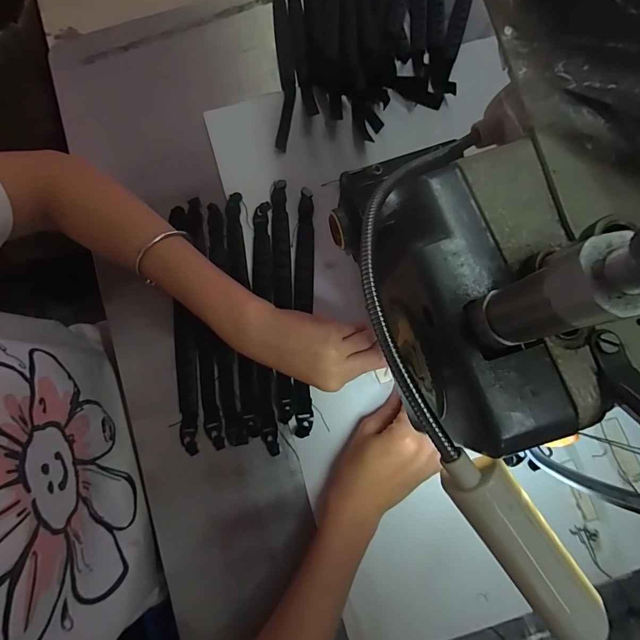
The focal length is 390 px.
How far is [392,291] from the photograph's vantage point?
157 millimetres

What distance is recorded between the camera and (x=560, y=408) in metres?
0.133

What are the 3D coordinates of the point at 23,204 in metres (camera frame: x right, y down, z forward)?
(-0.233, -0.091, 0.291)

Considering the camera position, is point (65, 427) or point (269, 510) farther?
point (269, 510)

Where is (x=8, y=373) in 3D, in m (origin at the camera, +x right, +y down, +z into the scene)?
(-0.210, 0.035, 0.253)

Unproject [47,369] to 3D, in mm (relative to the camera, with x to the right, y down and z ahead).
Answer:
(-212, 38, 293)

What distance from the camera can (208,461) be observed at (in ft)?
1.135

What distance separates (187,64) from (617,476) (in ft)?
1.923

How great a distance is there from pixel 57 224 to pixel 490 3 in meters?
0.331

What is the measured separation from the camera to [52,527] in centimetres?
24.3

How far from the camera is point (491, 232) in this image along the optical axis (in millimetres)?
142

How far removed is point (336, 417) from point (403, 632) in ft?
0.567

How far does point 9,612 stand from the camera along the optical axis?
7.96 inches

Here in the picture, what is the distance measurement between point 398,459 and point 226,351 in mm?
179

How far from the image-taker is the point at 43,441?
26.1 centimetres

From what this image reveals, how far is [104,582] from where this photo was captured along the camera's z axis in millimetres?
288

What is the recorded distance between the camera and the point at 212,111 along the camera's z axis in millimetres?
405

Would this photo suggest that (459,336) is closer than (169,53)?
Yes

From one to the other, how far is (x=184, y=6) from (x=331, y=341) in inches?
17.35

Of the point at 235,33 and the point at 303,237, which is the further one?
the point at 235,33

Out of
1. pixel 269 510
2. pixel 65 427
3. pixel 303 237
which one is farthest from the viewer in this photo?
pixel 303 237

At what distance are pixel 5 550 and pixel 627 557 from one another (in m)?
0.443

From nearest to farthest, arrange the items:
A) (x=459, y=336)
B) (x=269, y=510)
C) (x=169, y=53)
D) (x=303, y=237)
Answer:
(x=459, y=336), (x=269, y=510), (x=303, y=237), (x=169, y=53)
